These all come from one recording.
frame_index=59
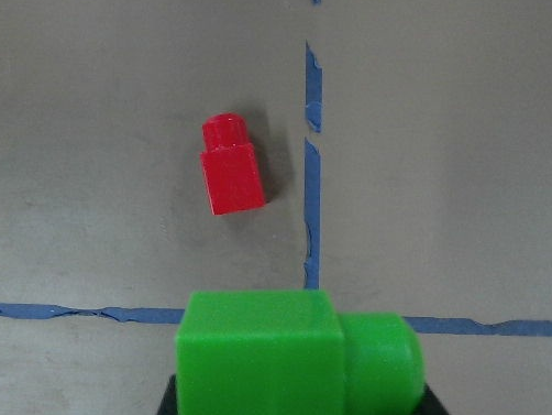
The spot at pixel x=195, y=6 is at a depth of 0.316m.
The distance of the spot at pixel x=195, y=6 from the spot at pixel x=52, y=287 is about 0.201m.
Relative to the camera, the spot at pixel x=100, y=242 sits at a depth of 0.327m.
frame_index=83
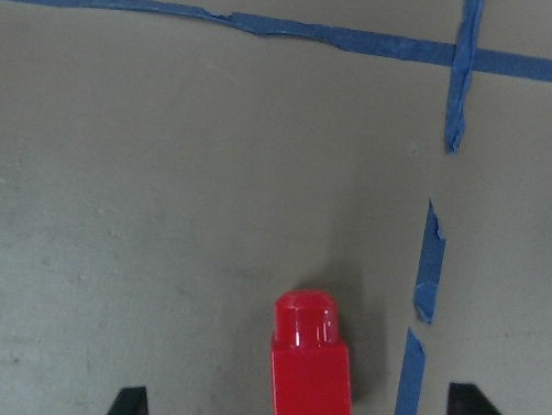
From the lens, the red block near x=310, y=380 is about 0.203m away.
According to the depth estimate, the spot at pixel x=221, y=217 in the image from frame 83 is 0.233m from the camera.
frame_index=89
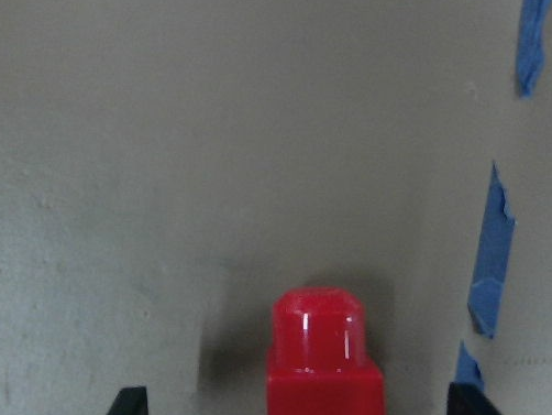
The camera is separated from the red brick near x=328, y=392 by 0.134m.
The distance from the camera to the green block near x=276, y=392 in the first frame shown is 0.124m.
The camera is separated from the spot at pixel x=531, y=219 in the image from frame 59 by 0.320m.
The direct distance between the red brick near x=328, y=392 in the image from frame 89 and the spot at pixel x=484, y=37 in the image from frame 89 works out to 0.118m.
